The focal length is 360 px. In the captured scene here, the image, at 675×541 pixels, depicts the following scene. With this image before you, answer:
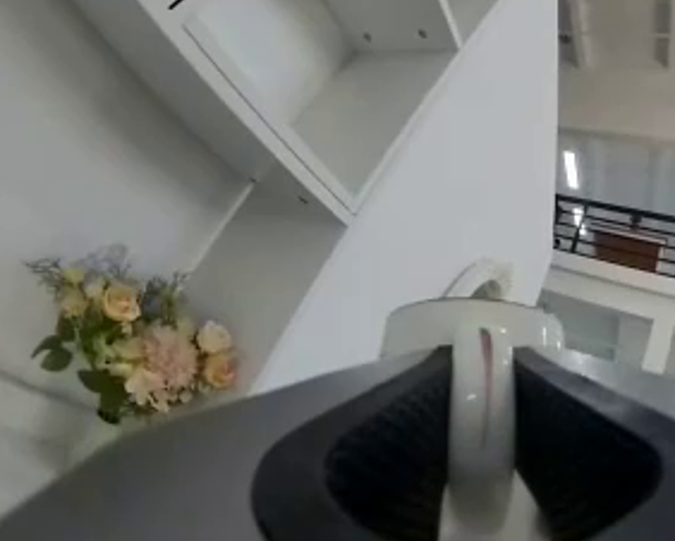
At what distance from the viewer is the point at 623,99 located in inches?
158.31

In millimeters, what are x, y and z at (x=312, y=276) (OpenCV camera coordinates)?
(-28, 7, 434)

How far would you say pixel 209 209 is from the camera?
22.60 inches

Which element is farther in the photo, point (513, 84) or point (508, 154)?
point (508, 154)

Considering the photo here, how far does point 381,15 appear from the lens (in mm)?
484

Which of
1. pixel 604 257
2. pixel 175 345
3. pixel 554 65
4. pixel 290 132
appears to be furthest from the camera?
pixel 604 257

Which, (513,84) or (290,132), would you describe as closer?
(290,132)

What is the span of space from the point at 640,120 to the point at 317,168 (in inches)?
236.75

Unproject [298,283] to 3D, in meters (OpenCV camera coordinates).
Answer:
(-0.045, 0.015, 0.443)

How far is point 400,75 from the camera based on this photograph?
1.636 ft

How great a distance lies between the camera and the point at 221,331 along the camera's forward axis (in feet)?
1.441

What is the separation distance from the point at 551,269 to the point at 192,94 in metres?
4.367

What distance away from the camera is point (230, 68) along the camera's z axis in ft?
0.947

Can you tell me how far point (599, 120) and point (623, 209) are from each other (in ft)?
5.477

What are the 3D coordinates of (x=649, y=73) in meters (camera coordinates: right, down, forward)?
(5.011, -3.177, 3.774)

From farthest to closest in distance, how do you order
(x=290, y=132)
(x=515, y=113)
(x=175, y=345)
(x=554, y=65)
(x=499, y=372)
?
(x=554, y=65), (x=515, y=113), (x=175, y=345), (x=290, y=132), (x=499, y=372)

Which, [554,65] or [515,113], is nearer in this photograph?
[515,113]

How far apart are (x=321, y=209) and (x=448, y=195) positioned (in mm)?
664

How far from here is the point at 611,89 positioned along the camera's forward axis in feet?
13.726

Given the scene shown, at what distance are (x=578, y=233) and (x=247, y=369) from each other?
4.703m

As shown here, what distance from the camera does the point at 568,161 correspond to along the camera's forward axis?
515.5cm

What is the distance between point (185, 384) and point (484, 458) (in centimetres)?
37.4

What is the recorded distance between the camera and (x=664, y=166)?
3.955 meters
